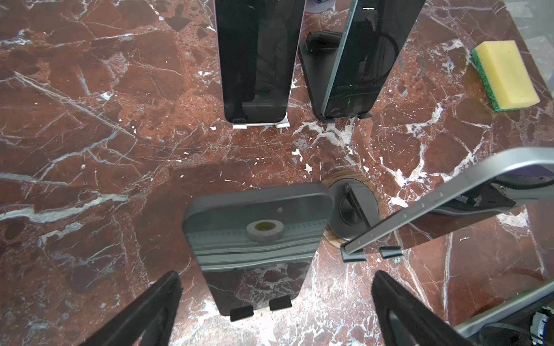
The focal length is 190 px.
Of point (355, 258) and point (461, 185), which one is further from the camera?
point (355, 258)

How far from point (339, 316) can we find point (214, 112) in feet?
0.878

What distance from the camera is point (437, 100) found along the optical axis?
0.315m

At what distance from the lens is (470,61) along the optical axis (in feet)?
1.147

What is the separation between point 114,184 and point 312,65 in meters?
0.281

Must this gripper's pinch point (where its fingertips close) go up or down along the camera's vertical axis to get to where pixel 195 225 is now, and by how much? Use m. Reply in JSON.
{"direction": "up", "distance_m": 0.030}

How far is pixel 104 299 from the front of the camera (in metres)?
0.185

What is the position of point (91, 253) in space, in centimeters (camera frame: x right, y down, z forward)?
(-18.2, 7.5, 19.1)

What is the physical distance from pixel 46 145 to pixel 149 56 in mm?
143

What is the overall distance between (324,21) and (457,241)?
0.360 meters

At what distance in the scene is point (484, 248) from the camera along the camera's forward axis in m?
0.272

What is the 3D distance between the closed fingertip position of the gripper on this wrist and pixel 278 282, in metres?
0.061

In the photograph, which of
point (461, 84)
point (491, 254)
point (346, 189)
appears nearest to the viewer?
point (346, 189)

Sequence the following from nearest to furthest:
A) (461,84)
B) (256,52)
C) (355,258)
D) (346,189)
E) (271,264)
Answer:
(271,264) < (256,52) < (355,258) < (346,189) < (461,84)

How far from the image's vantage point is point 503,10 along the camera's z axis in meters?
0.401

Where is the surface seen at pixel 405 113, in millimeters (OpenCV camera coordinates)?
(199, -84, 298)

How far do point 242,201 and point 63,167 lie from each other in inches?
9.41

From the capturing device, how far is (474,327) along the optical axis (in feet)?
0.790

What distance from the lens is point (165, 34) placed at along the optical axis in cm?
25.3

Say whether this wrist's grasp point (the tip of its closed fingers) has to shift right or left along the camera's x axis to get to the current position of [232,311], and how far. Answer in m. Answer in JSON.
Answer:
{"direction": "left", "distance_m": 0.038}

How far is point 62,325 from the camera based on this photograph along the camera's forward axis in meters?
0.176

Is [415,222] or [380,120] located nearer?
[415,222]

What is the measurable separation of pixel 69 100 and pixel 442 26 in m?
0.582

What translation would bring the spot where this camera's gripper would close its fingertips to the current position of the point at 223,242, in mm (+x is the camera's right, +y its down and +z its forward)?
(-25, -19, 2)

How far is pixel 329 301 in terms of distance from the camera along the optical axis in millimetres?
221

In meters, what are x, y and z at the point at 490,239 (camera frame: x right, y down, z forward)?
(0.307, 0.090, 0.277)

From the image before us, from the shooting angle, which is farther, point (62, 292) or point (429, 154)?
point (429, 154)
